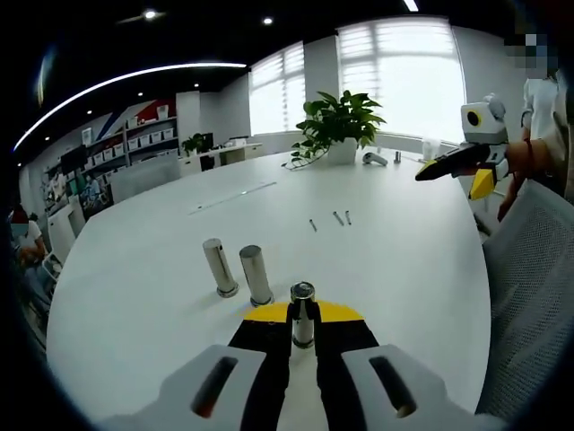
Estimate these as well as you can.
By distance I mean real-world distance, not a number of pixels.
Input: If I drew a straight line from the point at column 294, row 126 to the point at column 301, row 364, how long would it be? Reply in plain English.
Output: The straight-line distance between the point at column 294, row 126 and the point at column 301, row 364 is 3.539 metres.
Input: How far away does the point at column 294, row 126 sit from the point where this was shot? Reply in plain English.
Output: The estimated depth of the point at column 294, row 126 from the camera is 3.163 metres.
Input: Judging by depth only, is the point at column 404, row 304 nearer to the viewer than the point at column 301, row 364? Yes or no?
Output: no
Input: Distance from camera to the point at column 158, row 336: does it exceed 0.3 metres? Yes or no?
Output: no
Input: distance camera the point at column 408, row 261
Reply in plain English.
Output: From the lens, the point at column 408, row 261 is about 0.221 metres away.
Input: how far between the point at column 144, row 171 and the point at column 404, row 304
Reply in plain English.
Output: The straight-line distance between the point at column 144, row 171 and the point at column 404, row 304 is 1.151 metres.
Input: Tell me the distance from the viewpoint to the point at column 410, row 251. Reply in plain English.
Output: The point at column 410, row 251 is at a depth of 0.239 metres.
